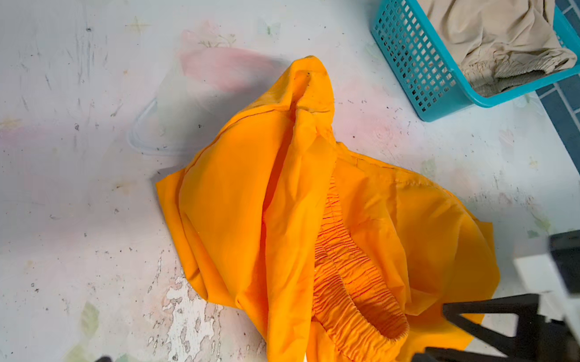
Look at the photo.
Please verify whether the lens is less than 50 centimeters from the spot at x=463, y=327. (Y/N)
Y
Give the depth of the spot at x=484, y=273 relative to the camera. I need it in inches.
15.5 inches
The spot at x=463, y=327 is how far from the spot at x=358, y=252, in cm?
11.5 centimeters
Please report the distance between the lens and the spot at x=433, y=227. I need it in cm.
40.9 centimeters
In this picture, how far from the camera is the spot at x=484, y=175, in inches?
22.3 inches
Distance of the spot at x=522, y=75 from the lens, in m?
0.583 meters
